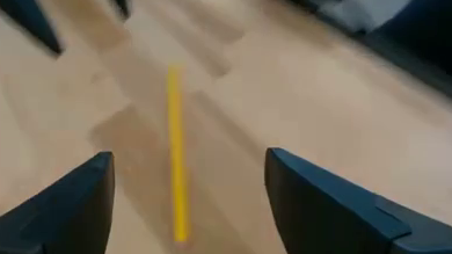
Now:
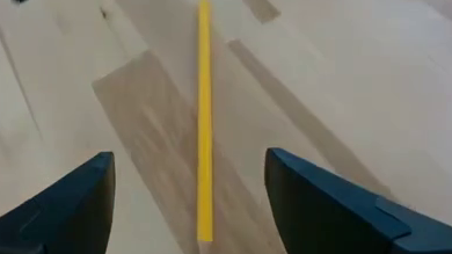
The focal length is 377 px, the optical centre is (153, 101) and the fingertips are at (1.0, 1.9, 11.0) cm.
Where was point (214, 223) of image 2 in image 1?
[189, 232]
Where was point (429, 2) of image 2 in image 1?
[341, 59]
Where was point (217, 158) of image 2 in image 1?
[191, 184]
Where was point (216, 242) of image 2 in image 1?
[191, 248]
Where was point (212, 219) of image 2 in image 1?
[187, 230]
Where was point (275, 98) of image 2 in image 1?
[231, 133]
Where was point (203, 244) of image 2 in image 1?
[180, 248]
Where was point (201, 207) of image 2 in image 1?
[176, 220]
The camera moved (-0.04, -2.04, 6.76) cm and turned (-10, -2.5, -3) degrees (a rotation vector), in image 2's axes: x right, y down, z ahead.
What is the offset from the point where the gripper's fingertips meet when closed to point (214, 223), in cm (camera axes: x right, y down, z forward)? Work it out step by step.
In image 1: (189, 232)
Lens distortion: small
With the camera's turn undone = (189, 232) rotated by (10, 2.5, 3) degrees = (199, 164)
Disparity in y = 164 - 223 = -59 px
Pixels from centre = 164 - 101 = 63 px
Depth = (focal length · move down - pixels from centre · move ahead) / disparity = (377 · (-2.04) - 63 · 6.76) / (-59) = (-769.08 - 425.88) / (-59) = -1194.96 / (-59) = 20.3 cm
Right of the camera = (x - centre x) · depth / focal length = (214 - 153) · 20.3 / 377 = 3.3 cm
Down from the camera = (y - centre y) · depth / focal length = (223 - 101) · 20.3 / 377 = 6.6 cm
Offset = (right, down, depth) - fingertips = (3.3, 6.6, 20.3) - (1.0, 1.9, 11.0) = (2.3, 4.7, 9.3) cm
Between the fingers? no
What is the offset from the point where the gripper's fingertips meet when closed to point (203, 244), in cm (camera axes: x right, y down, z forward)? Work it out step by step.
In image 1: (180, 248)
Lens distortion: small
With the camera's turn undone = (180, 248) rotated by (10, 2.5, 3) degrees = (189, 178)
Disparity in y = 178 - 244 = -66 px
Pixels from centre = 178 - 101 = 77 px
Depth = (focal length · move down - pixels from centre · move ahead) / disparity = (377 · (-2.04) - 77 · 6.76) / (-66) = (-769.08 - 520.52) / (-66) = -1289.6 / (-66) = 19.5 cm
Right of the camera = (x - centre x) · depth / focal length = (203 - 153) · 19.5 / 377 = 2.6 cm
Down from the camera = (y - centre y) · depth / focal length = (244 - 101) · 19.5 / 377 = 7.4 cm
Offset = (right, down, depth) - fingertips = (2.6, 7.4, 19.5) - (1.0, 1.9, 11.0) = (1.6, 5.5, 8.5) cm
Between the fingers? no
